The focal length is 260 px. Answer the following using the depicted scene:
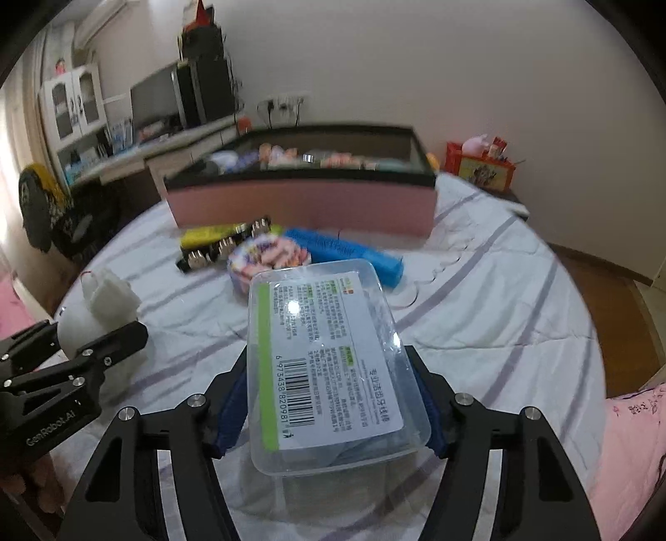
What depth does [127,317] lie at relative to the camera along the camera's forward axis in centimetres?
12.2

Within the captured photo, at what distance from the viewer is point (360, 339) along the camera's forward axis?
0.091 metres

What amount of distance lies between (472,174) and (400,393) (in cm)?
122.0

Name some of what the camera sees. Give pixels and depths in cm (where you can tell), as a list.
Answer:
- clear plastic box [320, 332]
- black hair clip [221, 249]: 19.4 cm
- red box [478, 166]: 92.6 cm

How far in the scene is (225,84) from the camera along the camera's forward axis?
949mm

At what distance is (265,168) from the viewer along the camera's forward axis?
201 mm

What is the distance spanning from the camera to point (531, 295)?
0.150 m

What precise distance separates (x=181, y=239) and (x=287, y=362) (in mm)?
219

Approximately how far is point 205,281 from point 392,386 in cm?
16.4

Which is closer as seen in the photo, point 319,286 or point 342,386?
point 342,386

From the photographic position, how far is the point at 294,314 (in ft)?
0.319

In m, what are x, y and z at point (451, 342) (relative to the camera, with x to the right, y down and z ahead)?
(0.071, 0.033, 0.133)

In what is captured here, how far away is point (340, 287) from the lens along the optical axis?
0.356ft

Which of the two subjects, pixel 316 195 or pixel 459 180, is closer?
pixel 316 195

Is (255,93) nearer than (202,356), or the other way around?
(202,356)

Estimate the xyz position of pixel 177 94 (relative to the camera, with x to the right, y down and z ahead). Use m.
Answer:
(-0.721, -0.914, 0.813)

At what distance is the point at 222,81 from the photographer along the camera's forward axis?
0.917 metres

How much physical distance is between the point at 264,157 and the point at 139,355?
9.86 inches
